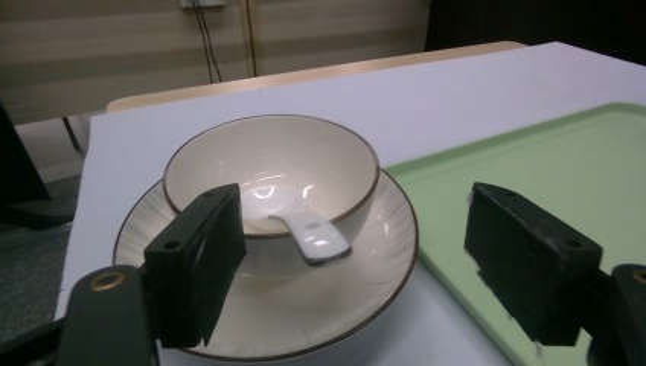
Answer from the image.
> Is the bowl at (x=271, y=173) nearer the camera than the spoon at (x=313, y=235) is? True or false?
False.
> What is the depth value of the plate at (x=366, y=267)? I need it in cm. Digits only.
19.7
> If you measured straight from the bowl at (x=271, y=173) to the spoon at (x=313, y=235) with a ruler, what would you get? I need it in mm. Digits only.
85
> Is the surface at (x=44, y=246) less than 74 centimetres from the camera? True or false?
False.
